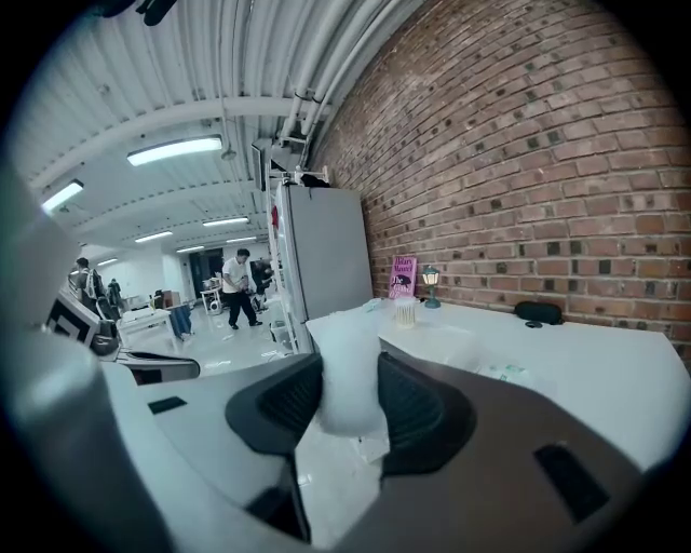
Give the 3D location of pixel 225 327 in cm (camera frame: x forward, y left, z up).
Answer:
(284.7, 258.7, -111.5)

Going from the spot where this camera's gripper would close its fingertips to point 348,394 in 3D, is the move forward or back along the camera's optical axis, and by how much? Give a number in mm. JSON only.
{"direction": "back", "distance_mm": 20}

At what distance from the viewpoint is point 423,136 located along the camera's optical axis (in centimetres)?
62.4

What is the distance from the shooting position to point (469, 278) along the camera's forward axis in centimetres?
59.8

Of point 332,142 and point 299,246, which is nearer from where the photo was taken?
point 299,246

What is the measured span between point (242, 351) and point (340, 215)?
87.59 inches

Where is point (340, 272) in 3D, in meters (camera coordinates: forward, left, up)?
(1.032, 0.053, 0.011)

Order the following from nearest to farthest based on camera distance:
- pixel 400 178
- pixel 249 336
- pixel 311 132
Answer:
pixel 400 178, pixel 311 132, pixel 249 336

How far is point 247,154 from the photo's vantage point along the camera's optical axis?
1995 millimetres

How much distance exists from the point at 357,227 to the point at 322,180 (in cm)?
39.5

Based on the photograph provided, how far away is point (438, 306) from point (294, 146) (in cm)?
238.7

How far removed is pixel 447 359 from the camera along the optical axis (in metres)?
0.242

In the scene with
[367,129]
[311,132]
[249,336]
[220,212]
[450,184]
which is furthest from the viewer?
[220,212]

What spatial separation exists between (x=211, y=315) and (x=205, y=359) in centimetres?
286.8

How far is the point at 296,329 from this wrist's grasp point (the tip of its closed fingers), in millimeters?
1196

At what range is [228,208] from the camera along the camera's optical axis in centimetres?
355.4

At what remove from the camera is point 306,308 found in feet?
3.065

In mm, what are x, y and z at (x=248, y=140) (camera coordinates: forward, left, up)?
(1710, 1416, 1893)

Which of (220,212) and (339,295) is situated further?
(220,212)

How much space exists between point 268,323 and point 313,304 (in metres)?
2.564

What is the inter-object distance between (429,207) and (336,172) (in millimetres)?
1179

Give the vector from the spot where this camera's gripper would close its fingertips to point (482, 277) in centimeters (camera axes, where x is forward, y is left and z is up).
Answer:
(44.0, -53.8, 4.3)

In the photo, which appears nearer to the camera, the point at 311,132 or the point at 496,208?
the point at 496,208

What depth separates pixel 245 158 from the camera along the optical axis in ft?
6.734

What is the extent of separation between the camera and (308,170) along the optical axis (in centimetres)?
227.4

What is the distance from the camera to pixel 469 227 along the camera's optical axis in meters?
0.562

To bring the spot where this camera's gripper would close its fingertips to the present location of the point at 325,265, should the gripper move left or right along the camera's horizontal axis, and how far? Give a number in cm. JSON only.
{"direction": "left", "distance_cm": 13.5}
